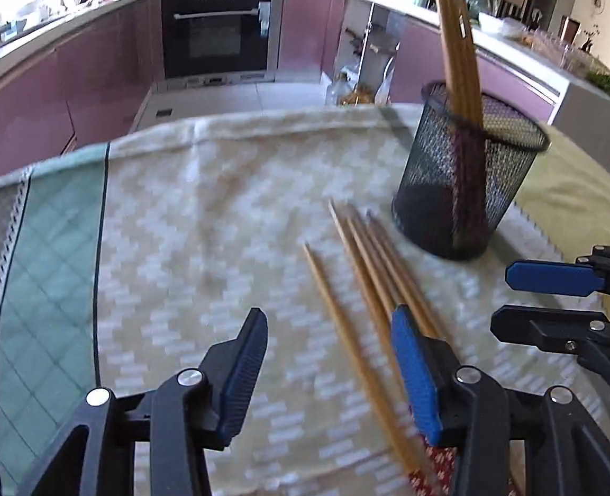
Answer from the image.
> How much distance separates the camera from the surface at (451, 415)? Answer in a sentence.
The camera is 0.064 metres from the surface at (451, 415).
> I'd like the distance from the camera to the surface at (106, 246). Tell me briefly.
0.188 metres, roughly.
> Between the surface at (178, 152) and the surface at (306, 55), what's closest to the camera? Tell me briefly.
The surface at (178, 152), I think.
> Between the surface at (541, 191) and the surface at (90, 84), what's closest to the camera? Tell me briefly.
The surface at (541, 191), I think.
